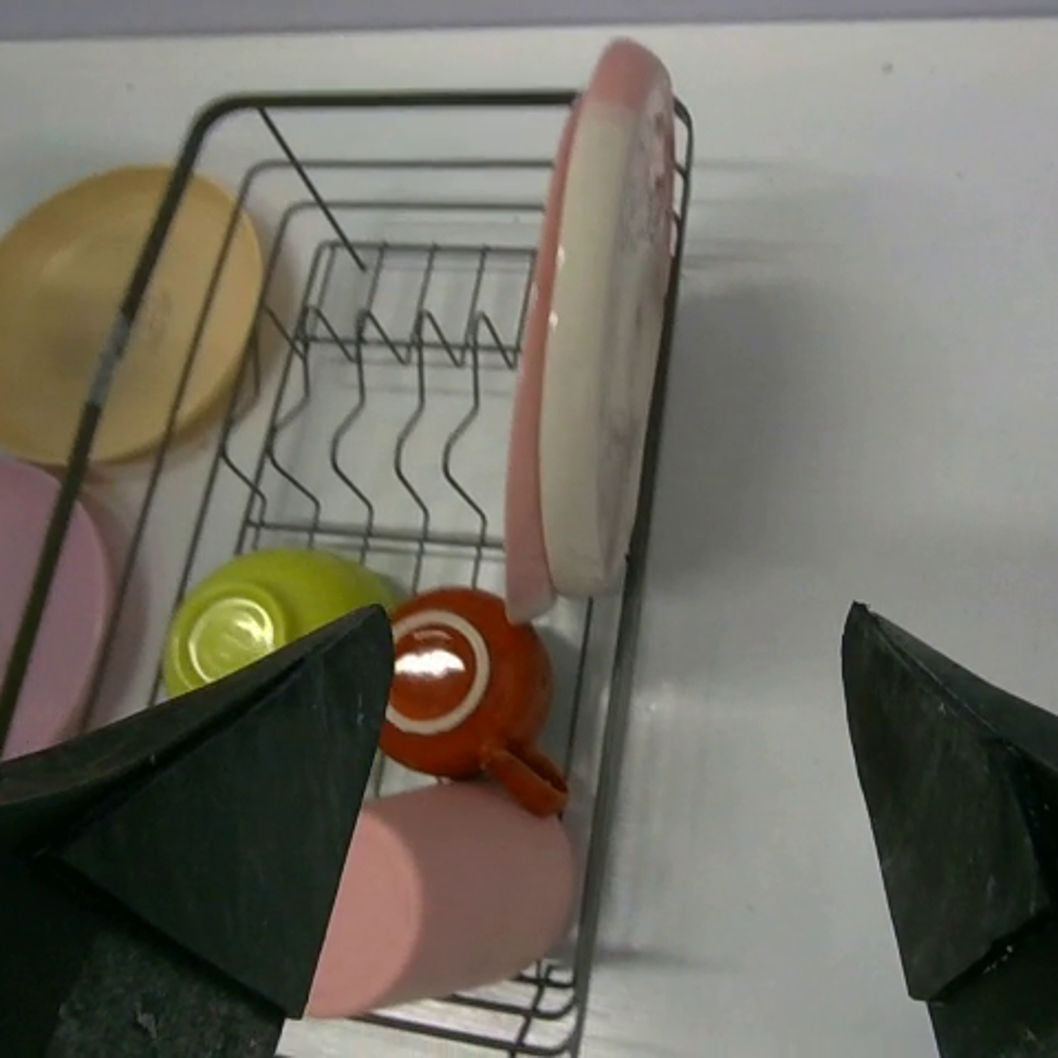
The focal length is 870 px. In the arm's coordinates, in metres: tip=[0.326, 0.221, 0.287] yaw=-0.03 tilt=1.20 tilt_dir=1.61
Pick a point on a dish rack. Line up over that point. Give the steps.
Dish rack: pixel (358, 439)
Spot straight below the gripper: (735, 747)
Gap right in the picture ~ -0.205 m
Gap up in the picture ~ 0.167 m
Picture right, in the arm's axes = (cos(yaw), sin(yaw)) = (cos(-0.03), sin(-0.03)) = (1.000, -0.030)
Picture up, in the arm's axes = (-sin(yaw), cos(yaw)) = (0.030, 1.000)
Move = gap right * picture right + gap up * picture up = -0.205 * (1.000, -0.030) + 0.167 * (0.030, 1.000) = (-0.200, 0.173) m
Target = tip + move = (0.326, 0.221) + (-0.200, 0.173) = (0.126, 0.394) m
Length of the move = sqrt((-0.200)**2 + 0.173**2) = 0.264 m
Lined up already (within 0.02 m)? 0.264 >= 0.02, so no
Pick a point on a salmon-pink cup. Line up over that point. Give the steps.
Salmon-pink cup: pixel (457, 891)
Spot straight below the gripper: (735, 747)
Gap right in the picture ~ -0.080 m
Gap up in the picture ~ -0.054 m
Picture right, in the arm's axes = (cos(yaw), sin(yaw)) = (cos(-0.03), sin(-0.03)) = (1.000, -0.030)
Picture up, in the arm's axes = (-sin(yaw), cos(yaw)) = (0.030, 1.000)
Move = gap right * picture right + gap up * picture up = -0.080 * (1.000, -0.030) + (-0.054) * (0.030, 1.000) = (-0.082, -0.052) m
Target = tip + move = (0.326, 0.221) + (-0.082, -0.052) = (0.244, 0.169) m
Length of the move = sqrt((-0.082)**2 + (-0.052)**2) = 0.097 m
Lined up already (within 0.02 m)? 0.097 >= 0.02, so no
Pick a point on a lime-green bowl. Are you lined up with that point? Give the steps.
Lime-green bowl: pixel (270, 596)
Spot straight below the gripper: (735, 747)
Gap right in the picture ~ -0.194 m
Gap up in the picture ~ 0.058 m
Picture right, in the arm's axes = (cos(yaw), sin(yaw)) = (cos(-0.03), sin(-0.03)) = (1.000, -0.030)
Picture up, in the arm's axes = (-sin(yaw), cos(yaw)) = (0.030, 1.000)
Move = gap right * picture right + gap up * picture up = -0.194 * (1.000, -0.030) + 0.058 * (0.030, 1.000) = (-0.192, 0.064) m
Target = tip + move = (0.326, 0.221) + (-0.192, 0.064) = (0.134, 0.285) m
Length of the move = sqrt((-0.192)**2 + 0.064**2) = 0.202 m
Lined up (within 0.02 m)? 0.202 >= 0.02, so no
